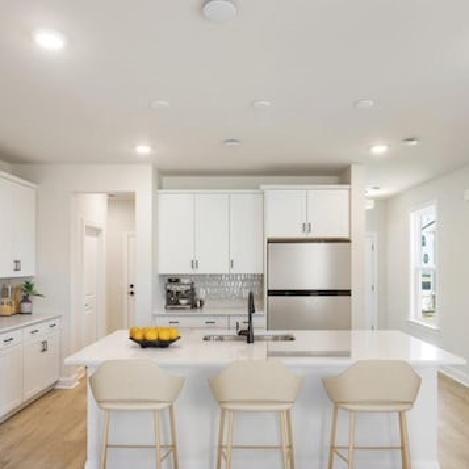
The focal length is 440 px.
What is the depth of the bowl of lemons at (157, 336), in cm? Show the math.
Opposite edges: (128, 337), (181, 337)
True span ≈ 35.5 cm
Apparent span = 181 − 128 = 53 px
Depth = focal length × true span / apparent span = 440 × 35.5 / 53 = 294.7 cm
